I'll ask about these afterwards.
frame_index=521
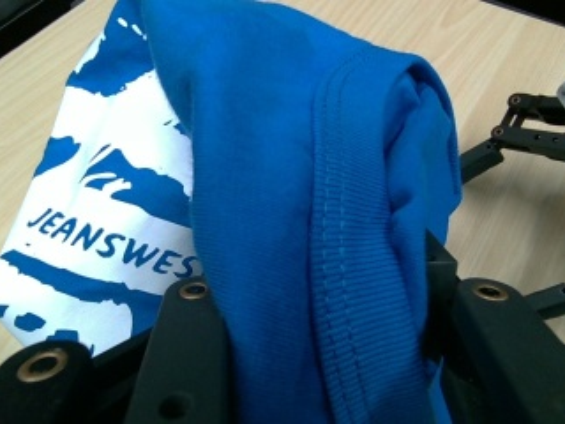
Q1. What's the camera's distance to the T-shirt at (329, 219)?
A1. Somewhere near 6.9 cm.

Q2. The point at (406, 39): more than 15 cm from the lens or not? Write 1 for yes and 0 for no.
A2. 1

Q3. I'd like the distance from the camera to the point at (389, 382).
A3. It's 6.4 cm away.

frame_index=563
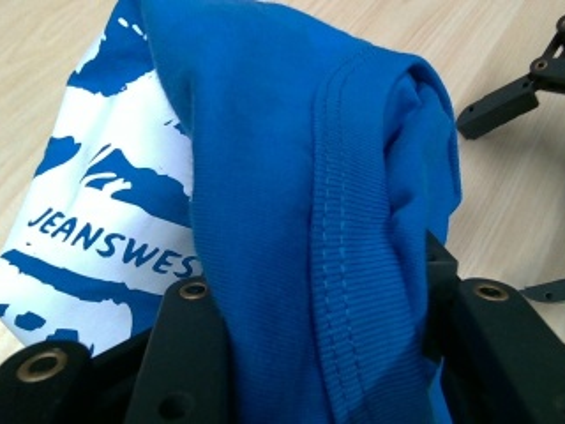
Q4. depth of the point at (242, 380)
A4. Around 6.3 cm.

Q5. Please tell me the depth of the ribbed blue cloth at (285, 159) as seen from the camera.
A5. I'd estimate 7.4 cm.

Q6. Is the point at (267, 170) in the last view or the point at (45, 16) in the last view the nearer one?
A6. The nearer one is the point at (267, 170) in the last view.

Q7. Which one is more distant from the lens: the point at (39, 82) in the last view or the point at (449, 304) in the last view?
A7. Farther: the point at (39, 82) in the last view

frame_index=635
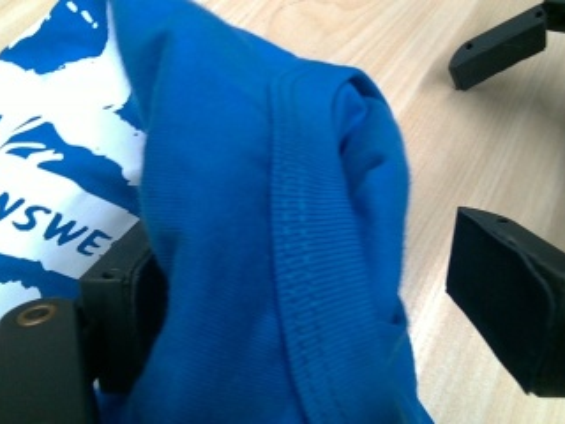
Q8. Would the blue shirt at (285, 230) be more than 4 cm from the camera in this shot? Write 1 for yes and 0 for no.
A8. 1

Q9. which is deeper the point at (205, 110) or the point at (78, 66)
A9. The point at (78, 66), it's more distant.

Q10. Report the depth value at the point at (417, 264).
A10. 15.0 cm or so.

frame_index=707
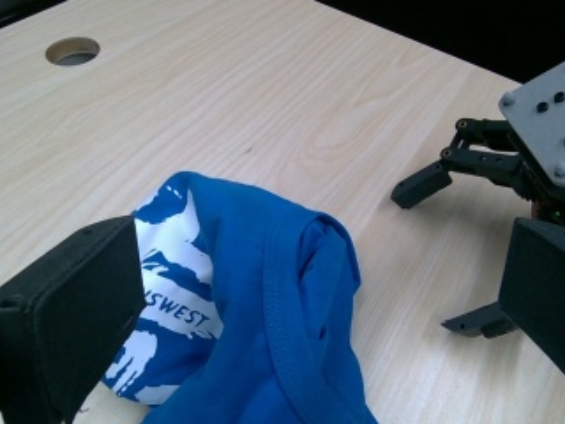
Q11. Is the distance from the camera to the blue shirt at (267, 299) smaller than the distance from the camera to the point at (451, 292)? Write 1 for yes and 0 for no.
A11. 1

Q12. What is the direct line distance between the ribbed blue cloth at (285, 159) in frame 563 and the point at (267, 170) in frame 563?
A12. Estimated: 0.4 cm.

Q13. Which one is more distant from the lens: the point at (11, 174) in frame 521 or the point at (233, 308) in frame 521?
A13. The point at (11, 174) in frame 521 is farther.

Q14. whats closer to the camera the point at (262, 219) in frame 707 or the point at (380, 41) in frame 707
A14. That would be the point at (262, 219) in frame 707.

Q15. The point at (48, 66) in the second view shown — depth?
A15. Close to 24.0 cm.

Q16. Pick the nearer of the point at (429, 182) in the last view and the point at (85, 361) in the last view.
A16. That's the point at (85, 361) in the last view.

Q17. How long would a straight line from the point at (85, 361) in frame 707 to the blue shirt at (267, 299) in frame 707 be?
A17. Around 9.3 cm.

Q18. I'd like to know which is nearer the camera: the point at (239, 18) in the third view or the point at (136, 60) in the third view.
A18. The point at (136, 60) in the third view, by the look of it.

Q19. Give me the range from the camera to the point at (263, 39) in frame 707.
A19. I'd estimate 40.9 cm.

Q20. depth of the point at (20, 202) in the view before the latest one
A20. Depth: 9.4 cm.

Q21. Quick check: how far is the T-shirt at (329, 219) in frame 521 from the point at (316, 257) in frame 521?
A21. They're about 0.7 cm apart.

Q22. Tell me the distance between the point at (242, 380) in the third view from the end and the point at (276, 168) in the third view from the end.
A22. The distance is about 3.8 cm.

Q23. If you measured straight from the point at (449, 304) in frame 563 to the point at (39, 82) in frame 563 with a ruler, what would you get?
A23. Around 26.0 cm, point to point.

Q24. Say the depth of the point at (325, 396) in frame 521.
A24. It's about 6.5 cm away.

